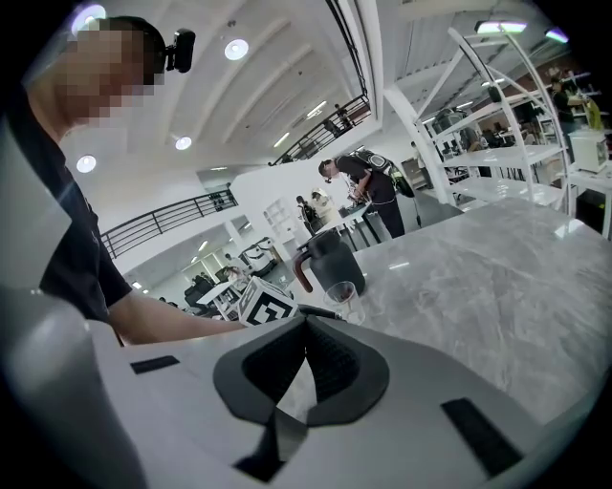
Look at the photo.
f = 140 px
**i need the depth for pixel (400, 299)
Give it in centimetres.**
Approximately 31.2 cm.

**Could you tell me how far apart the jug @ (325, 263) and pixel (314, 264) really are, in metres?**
About 0.036 m, straight-line.

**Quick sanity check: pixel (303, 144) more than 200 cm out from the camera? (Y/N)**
Y

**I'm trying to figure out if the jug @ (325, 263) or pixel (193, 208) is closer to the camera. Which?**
It's the jug @ (325, 263).

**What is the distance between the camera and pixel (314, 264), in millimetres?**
Approximately 406 mm.

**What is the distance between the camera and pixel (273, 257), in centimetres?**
I'd estimate 507.3 cm.

